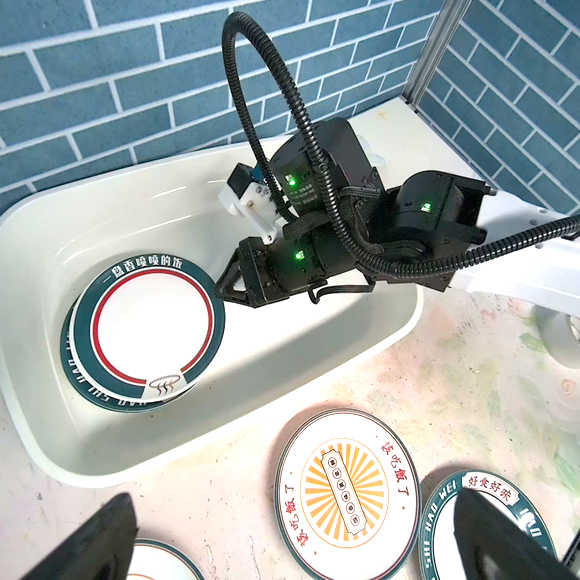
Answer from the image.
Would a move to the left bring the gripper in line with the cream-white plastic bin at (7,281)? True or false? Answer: True
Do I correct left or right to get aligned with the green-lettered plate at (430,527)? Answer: Right
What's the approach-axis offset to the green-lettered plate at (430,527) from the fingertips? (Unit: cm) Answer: Around 18.2 cm
